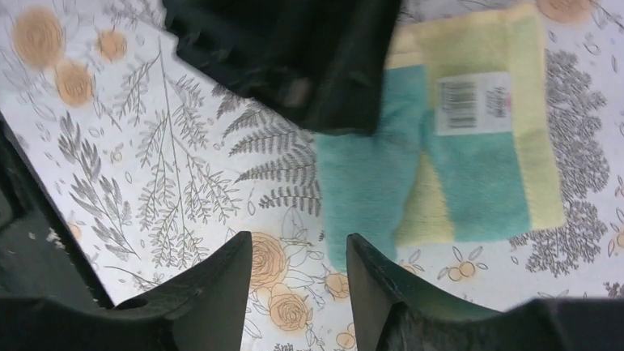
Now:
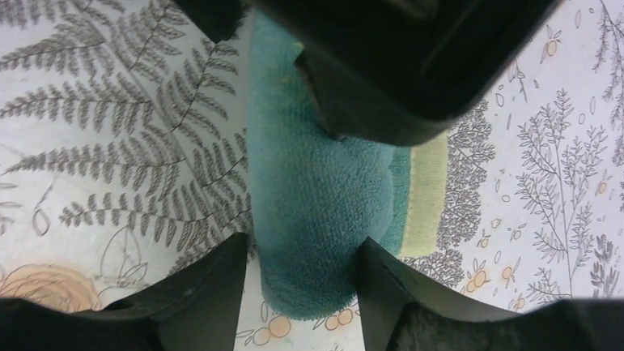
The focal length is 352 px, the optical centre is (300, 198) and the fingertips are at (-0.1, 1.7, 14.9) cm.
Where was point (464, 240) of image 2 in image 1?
[592, 191]
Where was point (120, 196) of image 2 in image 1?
[286, 188]
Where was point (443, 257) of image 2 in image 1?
[567, 210]
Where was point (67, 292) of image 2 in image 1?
[267, 248]
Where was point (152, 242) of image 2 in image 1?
[308, 215]
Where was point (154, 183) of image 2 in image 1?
[303, 178]
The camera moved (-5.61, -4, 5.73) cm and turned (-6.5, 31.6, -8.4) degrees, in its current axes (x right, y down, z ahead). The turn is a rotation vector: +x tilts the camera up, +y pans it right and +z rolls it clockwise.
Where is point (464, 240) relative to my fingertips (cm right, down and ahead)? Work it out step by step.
In image 1: (592, 191)
Lens distortion: small
Without the rotation = (592, 191) rotated by (6.5, -31.6, 8.4) degrees = (352, 177)
Parallax in x = 352 - 464 = -112 px
Pixels from centre = 352 - 300 = 52 px
Depth = (focal length * move right - pixels from centre * move ahead) / parallax = (352 * (-5.61) - 52 * 5.73) / (-112) = (-1974.72 - 297.96) / (-112) = -2272.68 / (-112) = 20.3 cm
Right of the camera = (x - centre x) * depth / focal length = (464 - 300) * 20.3 / 352 = 9.5 cm
Down from the camera = (y - centre y) * depth / focal length = (240 - 198) * 20.3 / 352 = 2.4 cm
From the fingertips = (right, down, depth) - fingertips = (9.5, 2.4, 20.3) - (-0.1, 1.7, 14.9) = (9.6, 0.7, 5.4) cm
Between the fingers? no
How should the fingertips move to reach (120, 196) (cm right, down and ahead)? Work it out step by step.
In image 1: (286, 188)
Lens distortion: small
Without the rotation = (286, 188) rotated by (6.5, -31.6, 8.4) degrees = (68, 122)
Parallax in y = 122 - 196 = -74 px
Pixels from centre = 122 - 198 = -76 px
Depth = (focal length * move down - pixels from centre * move ahead) / parallax = (352 * (-4) - (-76) * 5.73) / (-74) = (-1408 - (-435.48)) / (-74) = -972.52 / (-74) = 13.1 cm
Right of the camera = (x - centre x) * depth / focal length = (120 - 300) * 13.1 / 352 = -6.7 cm
Down from the camera = (y - centre y) * depth / focal length = (196 - 198) * 13.1 / 352 = -0.1 cm
From the fingertips = (right, down, depth) - fingertips = (-6.7, -0.1, 13.1) - (-0.1, 1.7, 14.9) = (-6.6, -1.8, -1.8) cm
Between the fingers? no
